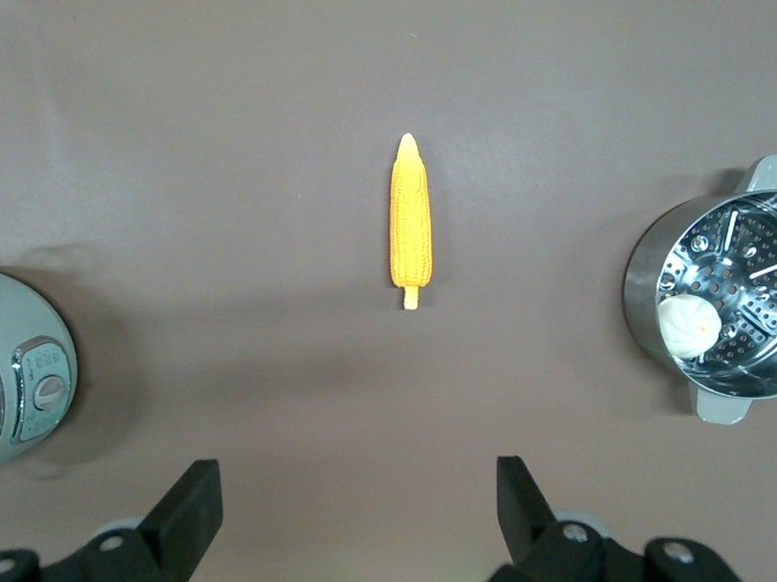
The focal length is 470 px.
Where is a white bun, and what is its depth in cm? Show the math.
Pixel: (682, 329)
Edges: (680, 295), (700, 354)
Apparent span = sqrt((700 - 680)^2 + (354 - 295)^2) = 62 px
Physical span ≈ 7.4 cm
Depth = focal length * physical span / apparent span = 470 * 7.4 / 62 = 56.1 cm
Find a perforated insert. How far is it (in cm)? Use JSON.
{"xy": [733, 274], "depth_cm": 58.9}
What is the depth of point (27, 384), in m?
0.514
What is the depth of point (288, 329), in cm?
61.3
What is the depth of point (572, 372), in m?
0.613
